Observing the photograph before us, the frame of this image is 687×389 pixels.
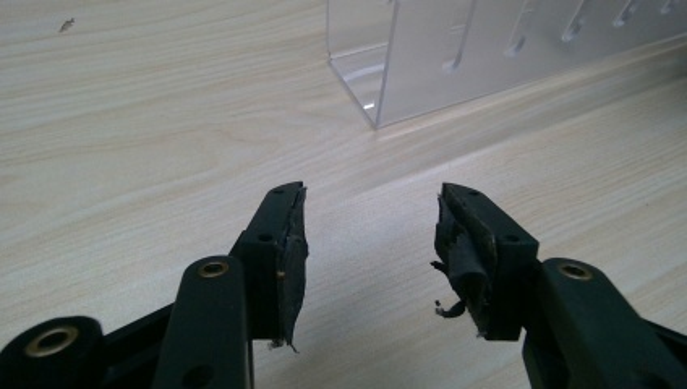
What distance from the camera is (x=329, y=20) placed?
0.195m

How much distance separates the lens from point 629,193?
17.0cm

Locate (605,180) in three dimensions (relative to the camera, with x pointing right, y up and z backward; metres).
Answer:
(0.131, 0.007, -0.175)

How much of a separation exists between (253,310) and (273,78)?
0.162 meters

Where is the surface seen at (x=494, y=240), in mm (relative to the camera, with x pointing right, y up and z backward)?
(32, -10, -74)

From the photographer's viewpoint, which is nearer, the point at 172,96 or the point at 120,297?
the point at 120,297

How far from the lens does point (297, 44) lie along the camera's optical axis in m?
0.227

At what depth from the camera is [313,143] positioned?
18.1cm

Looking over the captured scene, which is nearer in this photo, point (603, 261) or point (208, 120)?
point (603, 261)

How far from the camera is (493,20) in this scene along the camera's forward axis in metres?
0.156

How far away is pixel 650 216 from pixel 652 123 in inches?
2.69

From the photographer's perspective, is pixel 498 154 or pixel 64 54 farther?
pixel 64 54

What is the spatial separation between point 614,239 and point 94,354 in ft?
0.624

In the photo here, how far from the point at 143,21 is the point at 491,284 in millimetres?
267

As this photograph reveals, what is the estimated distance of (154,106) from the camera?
0.191m

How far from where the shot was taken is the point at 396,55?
0.490 feet

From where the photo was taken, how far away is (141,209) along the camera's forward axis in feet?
0.508
